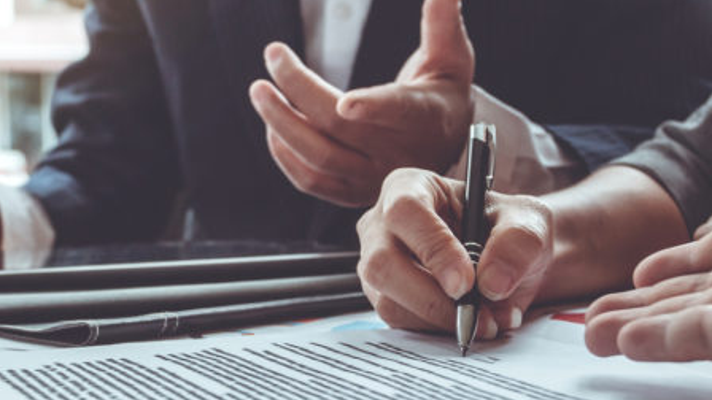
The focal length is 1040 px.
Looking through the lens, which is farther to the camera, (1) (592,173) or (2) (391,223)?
(1) (592,173)

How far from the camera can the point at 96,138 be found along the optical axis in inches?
64.0

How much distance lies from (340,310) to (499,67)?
72cm

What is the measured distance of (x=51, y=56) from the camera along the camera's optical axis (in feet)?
10.0

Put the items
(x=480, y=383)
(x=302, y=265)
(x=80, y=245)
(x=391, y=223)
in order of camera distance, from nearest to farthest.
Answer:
(x=480, y=383), (x=391, y=223), (x=302, y=265), (x=80, y=245)

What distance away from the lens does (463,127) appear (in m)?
1.12

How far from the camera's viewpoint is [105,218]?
5.24ft

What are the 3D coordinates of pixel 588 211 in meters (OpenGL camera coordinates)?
(0.21, -0.01, -0.98)

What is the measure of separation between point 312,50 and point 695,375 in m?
1.02

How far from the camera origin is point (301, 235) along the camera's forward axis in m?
1.63

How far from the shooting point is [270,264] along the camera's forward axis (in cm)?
96

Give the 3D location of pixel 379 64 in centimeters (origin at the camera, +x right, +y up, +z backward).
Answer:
(3, 19, -150)

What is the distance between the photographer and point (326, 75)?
1571mm

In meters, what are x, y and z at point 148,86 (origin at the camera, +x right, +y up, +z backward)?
(-0.34, 0.19, -1.71)

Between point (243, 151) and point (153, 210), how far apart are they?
219mm

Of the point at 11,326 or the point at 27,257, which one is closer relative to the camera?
the point at 11,326

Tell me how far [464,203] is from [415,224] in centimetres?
6

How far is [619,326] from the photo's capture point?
652mm

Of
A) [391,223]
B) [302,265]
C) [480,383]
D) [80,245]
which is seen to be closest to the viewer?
[480,383]

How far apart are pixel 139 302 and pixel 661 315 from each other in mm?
400

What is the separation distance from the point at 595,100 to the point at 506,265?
752mm

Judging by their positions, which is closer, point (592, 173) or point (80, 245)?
point (592, 173)

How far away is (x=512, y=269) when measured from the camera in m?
0.73
